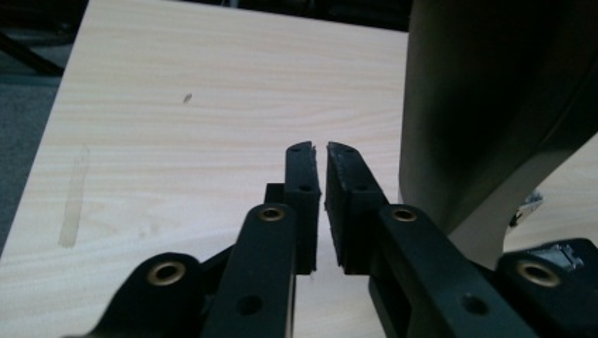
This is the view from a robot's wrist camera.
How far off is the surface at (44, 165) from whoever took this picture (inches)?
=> 8.9 in.
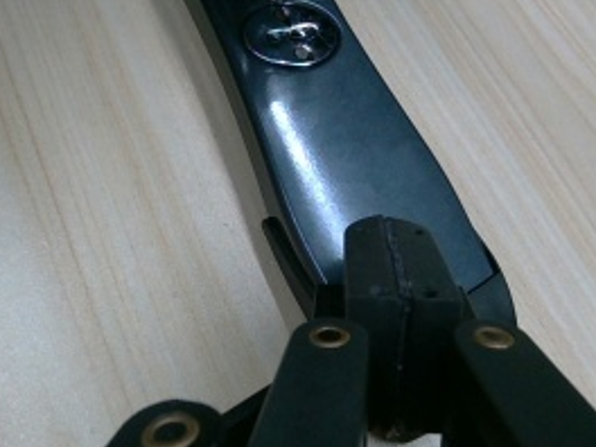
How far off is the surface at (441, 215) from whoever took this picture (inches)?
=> 4.9 in.
